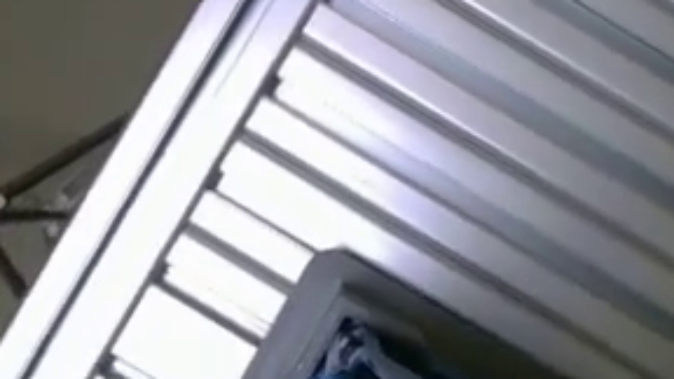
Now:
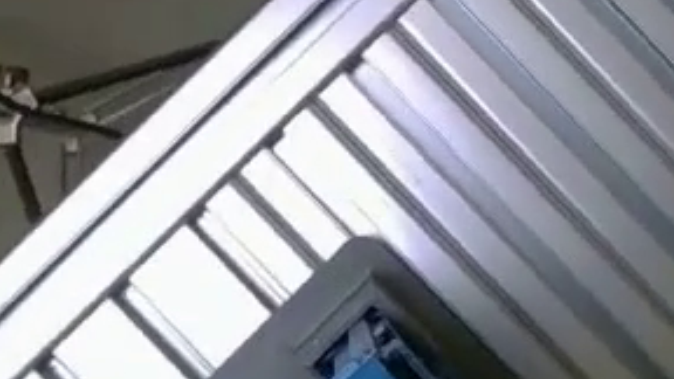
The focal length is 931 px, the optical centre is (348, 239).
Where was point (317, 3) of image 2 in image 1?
[223, 32]
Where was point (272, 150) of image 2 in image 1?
[216, 190]
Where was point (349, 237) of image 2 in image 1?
[313, 254]
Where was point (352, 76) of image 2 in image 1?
[274, 97]
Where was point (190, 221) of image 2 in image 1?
[156, 279]
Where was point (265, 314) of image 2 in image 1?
[252, 351]
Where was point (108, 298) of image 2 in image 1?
[98, 375]
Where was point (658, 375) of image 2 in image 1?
[652, 309]
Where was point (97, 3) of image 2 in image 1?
[43, 85]
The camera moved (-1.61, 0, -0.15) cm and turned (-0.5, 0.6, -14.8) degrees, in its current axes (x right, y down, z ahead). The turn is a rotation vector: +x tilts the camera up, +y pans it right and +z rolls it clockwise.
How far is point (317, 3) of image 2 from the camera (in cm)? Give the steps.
Same point in image 1: (223, 32)
Lens distortion: small
Without the rotation = (223, 32) rotated by (0.5, -0.6, 14.8) degrees = (271, -3)
Parallax in x = 271 − 317 = -46 px
Pixels from centre = 271 − 348 = -77 px
Depth = (focal length × move right − pixels from centre × move ahead) / parallax = (931 × (-1.61) − (-77) × (-0.15)) / (-46) = (-1498.91 − 11.55) / (-46) = -1510.46 / (-46) = 32.8 cm
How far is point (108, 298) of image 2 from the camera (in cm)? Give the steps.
Same point in image 1: (98, 375)
Lens distortion: small
Without the rotation = (98, 375) rotated by (0.5, -0.6, 14.8) degrees = (62, 297)
Parallax in x = 62 − 108 = -46 px
Pixels from centre = 62 − 348 = -286 px
Depth = (focal length × move right − pixels from centre × move ahead) / parallax = (931 × (-1.61) − (-286) × (-0.15)) / (-46) = (-1498.91 − 42.9) / (-46) = -1541.81 / (-46) = 33.5 cm
